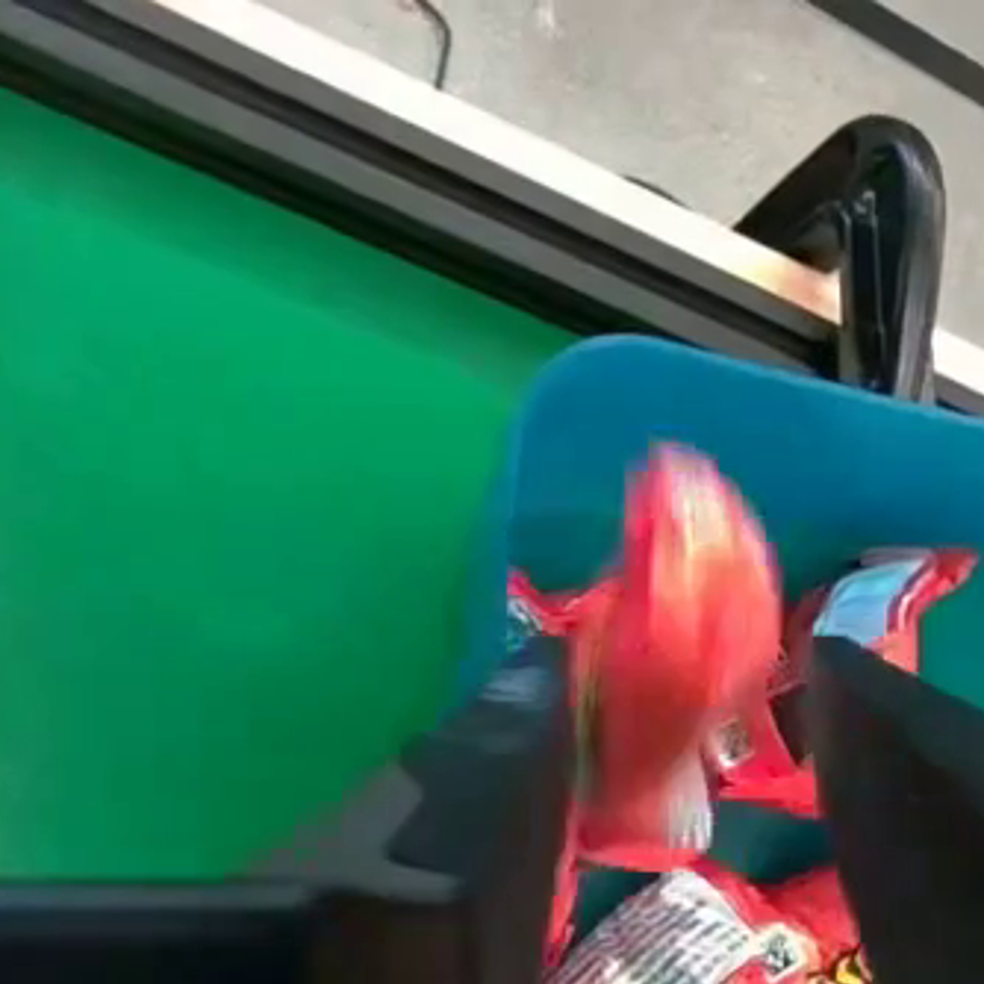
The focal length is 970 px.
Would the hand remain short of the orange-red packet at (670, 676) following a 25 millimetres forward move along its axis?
No
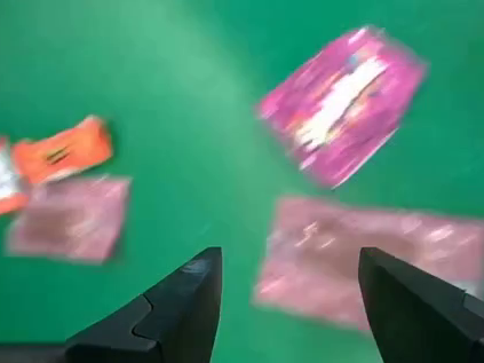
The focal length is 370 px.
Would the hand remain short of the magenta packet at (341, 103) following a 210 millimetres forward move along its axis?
No
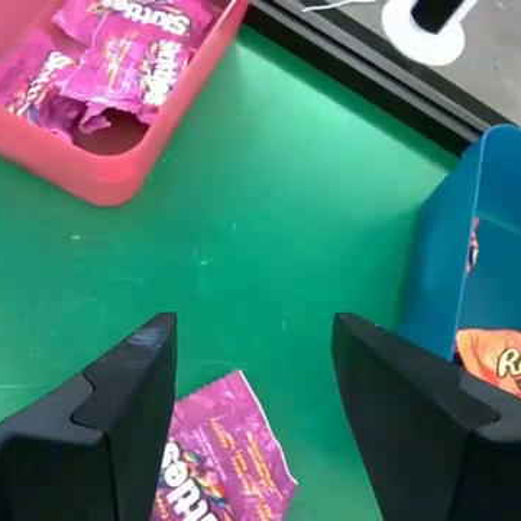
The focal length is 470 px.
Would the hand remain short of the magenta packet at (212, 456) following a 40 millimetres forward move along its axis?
Yes
